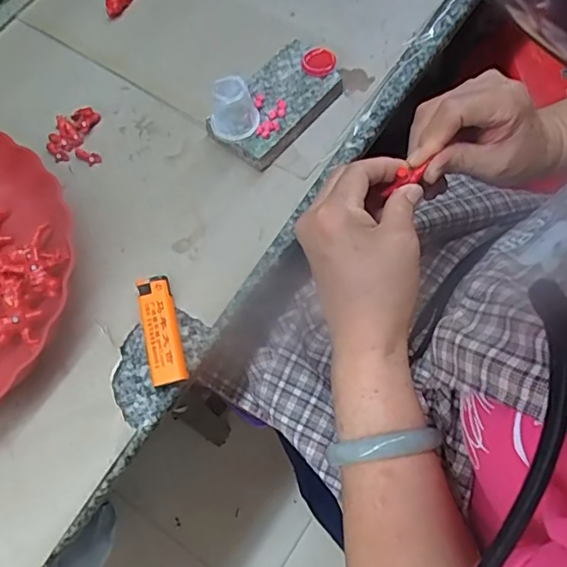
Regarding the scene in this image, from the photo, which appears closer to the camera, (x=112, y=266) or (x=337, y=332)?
(x=337, y=332)

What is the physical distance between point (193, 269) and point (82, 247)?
8.8 centimetres

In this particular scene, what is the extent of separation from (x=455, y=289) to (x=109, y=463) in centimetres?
28.3

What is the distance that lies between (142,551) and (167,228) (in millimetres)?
786

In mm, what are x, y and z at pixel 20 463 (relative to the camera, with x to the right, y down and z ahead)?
(-175, 119, 370)

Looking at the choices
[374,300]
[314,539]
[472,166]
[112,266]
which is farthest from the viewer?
[314,539]

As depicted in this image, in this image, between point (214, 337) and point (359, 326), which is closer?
point (359, 326)

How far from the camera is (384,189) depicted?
0.371 m

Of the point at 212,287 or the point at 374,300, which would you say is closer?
the point at 374,300

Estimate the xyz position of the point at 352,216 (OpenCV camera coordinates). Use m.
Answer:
(0.040, -0.039, 0.320)

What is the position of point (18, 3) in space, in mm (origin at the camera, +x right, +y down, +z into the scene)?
(-253, -268, 532)

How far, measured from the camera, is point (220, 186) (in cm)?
44.5

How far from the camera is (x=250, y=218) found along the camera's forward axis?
0.428 m

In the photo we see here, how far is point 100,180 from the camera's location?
45.4cm

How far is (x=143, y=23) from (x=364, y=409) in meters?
0.456

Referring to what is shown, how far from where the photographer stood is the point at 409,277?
323mm

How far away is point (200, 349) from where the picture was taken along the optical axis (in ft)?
1.294

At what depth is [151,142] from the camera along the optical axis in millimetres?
462

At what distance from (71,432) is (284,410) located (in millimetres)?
154

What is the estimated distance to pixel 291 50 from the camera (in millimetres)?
473

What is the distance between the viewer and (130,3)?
21.18 inches

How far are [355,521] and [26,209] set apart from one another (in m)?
0.328

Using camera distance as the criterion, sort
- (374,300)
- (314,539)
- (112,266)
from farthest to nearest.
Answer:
(314,539), (112,266), (374,300)
